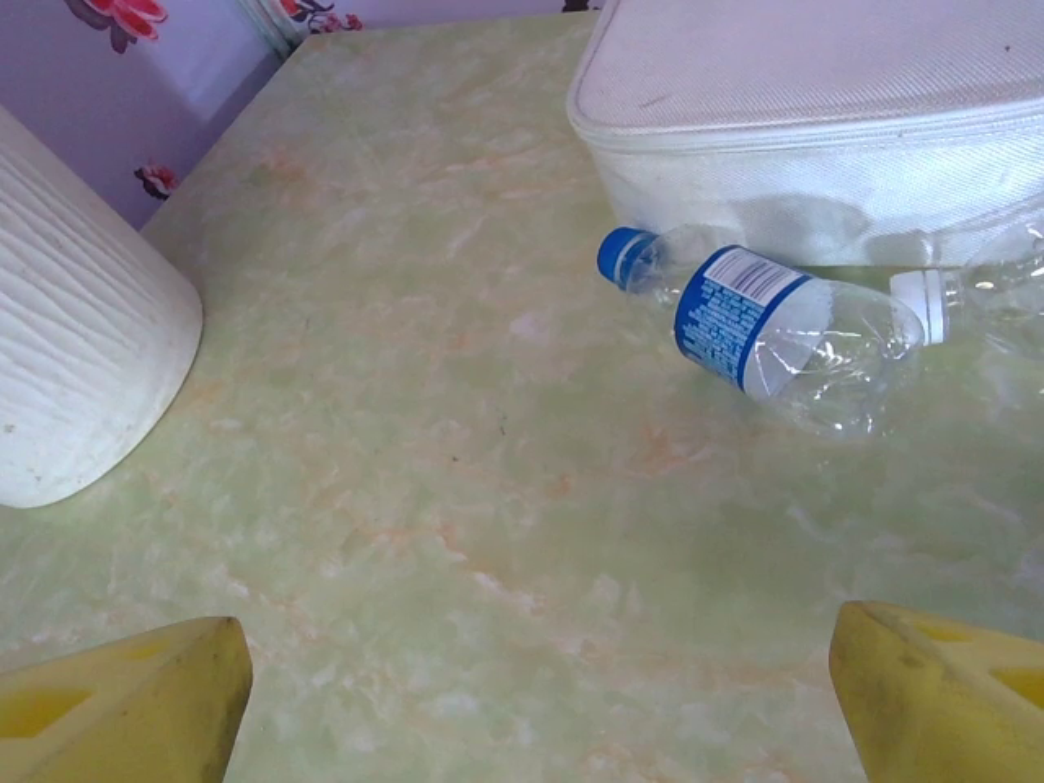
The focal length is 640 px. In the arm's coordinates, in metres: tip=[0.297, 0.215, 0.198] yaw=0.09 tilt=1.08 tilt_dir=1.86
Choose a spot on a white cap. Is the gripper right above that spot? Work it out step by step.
White cap: at (919, 289)
Spot straight below the gripper: (716, 754)
Gap right in the image ≈ 0.119 m
Gap up in the image ≈ 0.160 m
Image right, in the arm's axes = (cos(yaw), sin(yaw)) = (cos(0.09), sin(0.09)) = (0.996, 0.090)
Image up, in the arm's axes = (-sin(yaw), cos(yaw)) = (-0.090, 0.996)
Move = gap right × image right + gap up × image up = 0.119 × (0.996, 0.090) + 0.160 × (-0.090, 0.996) = (0.104, 0.170) m
Goal = tip + move = (0.297, 0.215) + (0.104, 0.170) = (0.401, 0.385) m
Length of the move = √(0.104² + 0.170²) = 0.199 m
Lined up (within 0.02 m)? 0.199 ≥ 0.02, so no
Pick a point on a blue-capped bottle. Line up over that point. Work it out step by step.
Blue-capped bottle: at (818, 349)
Spot straight below the gripper: (716, 754)
Gap right in the image ≈ 0.071 m
Gap up in the image ≈ 0.130 m
Image right, in the arm's axes = (cos(yaw), sin(yaw)) = (cos(0.09), sin(0.09)) = (0.996, 0.090)
Image up, in the arm's axes = (-sin(yaw), cos(yaw)) = (-0.090, 0.996)
Move = gap right × image right + gap up × image up = 0.071 × (0.996, 0.090) + 0.130 × (-0.090, 0.996) = (0.059, 0.136) m
Goal = tip + move = (0.297, 0.215) + (0.059, 0.136) = (0.356, 0.351) m
Length of the move = √(0.059² + 0.136²) = 0.148 m
Lined up before the move (within 0.02 m)? 0.148 ≥ 0.02, so no
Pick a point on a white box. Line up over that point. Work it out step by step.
White box: at (845, 131)
Spot straight below the gripper: (716, 754)
Gap right in the image ≈ 0.101 m
Gap up in the image ≈ 0.200 m
Image right, in the arm's axes = (cos(yaw), sin(yaw)) = (cos(0.09), sin(0.09)) = (0.996, 0.090)
Image up, in the arm's axes = (-sin(yaw), cos(yaw)) = (-0.090, 0.996)
Move = gap right × image right + gap up × image up = 0.101 × (0.996, 0.090) + 0.200 × (-0.090, 0.996) = (0.083, 0.208) m
Goal = tip + move = (0.297, 0.215) + (0.083, 0.208) = (0.380, 0.423) m
Length of the move = √(0.083² + 0.208²) = 0.224 m
Lined up before the move (within 0.02 m)? 0.224 ≥ 0.02, so no
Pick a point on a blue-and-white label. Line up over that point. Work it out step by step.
Blue-and-white label: at (734, 292)
Spot straight below the gripper: (716, 754)
Gap right in the image ≈ 0.047 m
Gap up in the image ≈ 0.161 m
Image right, in the arm's axes = (cos(yaw), sin(yaw)) = (cos(0.09), sin(0.09)) = (0.996, 0.090)
Image up, in the arm's axes = (-sin(yaw), cos(yaw)) = (-0.090, 0.996)
Move = gap right × image right + gap up × image up = 0.047 × (0.996, 0.090) + 0.161 × (-0.090, 0.996) = (0.032, 0.165) m
Goal = tip + move = (0.297, 0.215) + (0.032, 0.165) = (0.329, 0.380) m
Length of the move = √(0.032² + 0.165²) = 0.168 m
Lined up before the move (within 0.02 m)? 0.168 ≥ 0.02, so no
